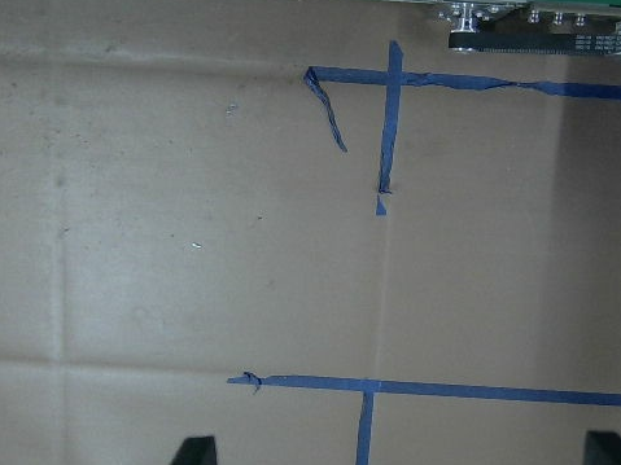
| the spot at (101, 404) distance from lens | 0.500 metres. |
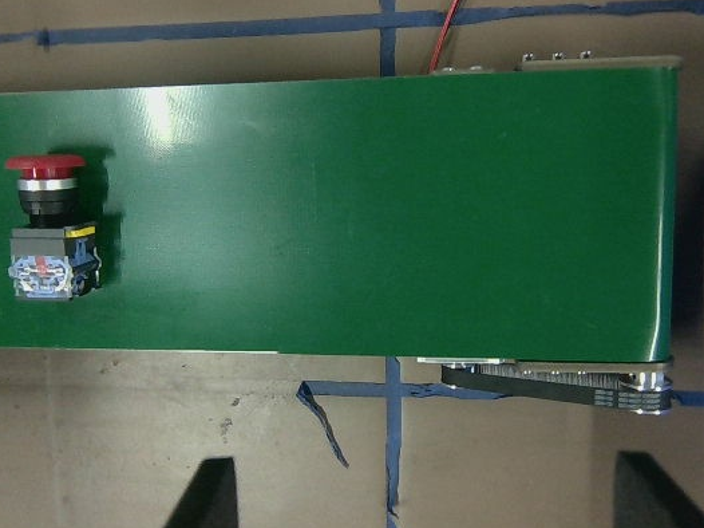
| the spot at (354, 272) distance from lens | 0.343 metres. |
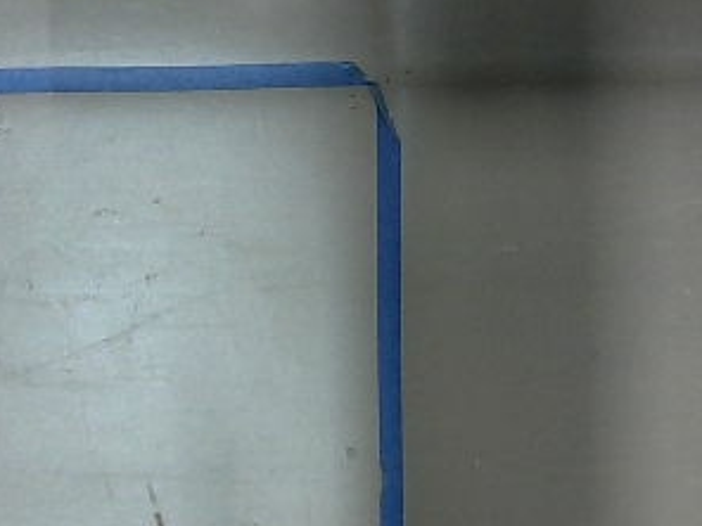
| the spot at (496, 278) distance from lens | 0.466 metres. |
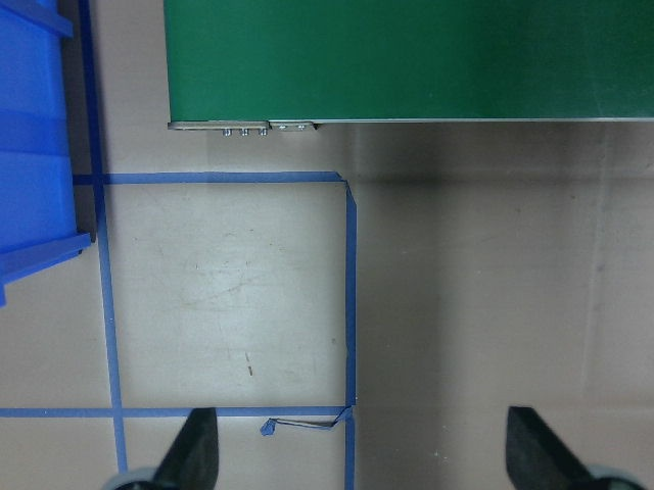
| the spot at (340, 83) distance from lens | 0.369 metres. |
